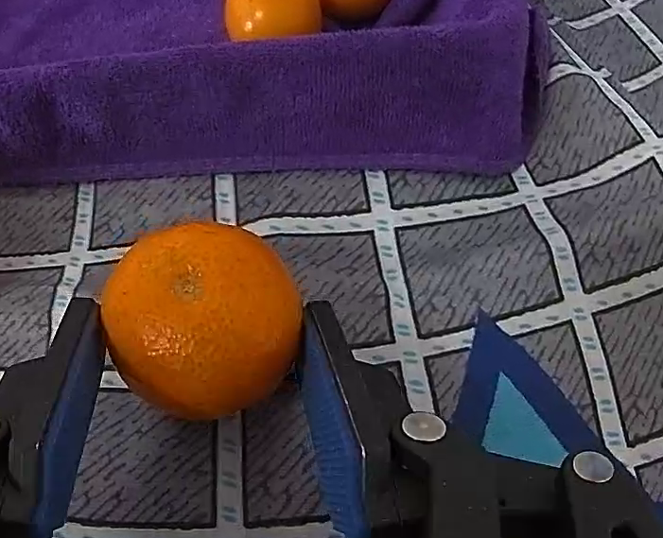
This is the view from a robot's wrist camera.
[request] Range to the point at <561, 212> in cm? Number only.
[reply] 14.7
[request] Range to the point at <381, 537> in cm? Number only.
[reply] 7.3
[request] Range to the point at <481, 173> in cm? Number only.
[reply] 15.7
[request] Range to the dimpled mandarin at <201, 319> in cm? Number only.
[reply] 10.4
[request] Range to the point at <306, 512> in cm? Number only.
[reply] 11.2
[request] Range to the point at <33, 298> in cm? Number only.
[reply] 13.7
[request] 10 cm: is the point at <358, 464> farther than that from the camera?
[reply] No
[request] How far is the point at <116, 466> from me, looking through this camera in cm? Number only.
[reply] 11.6
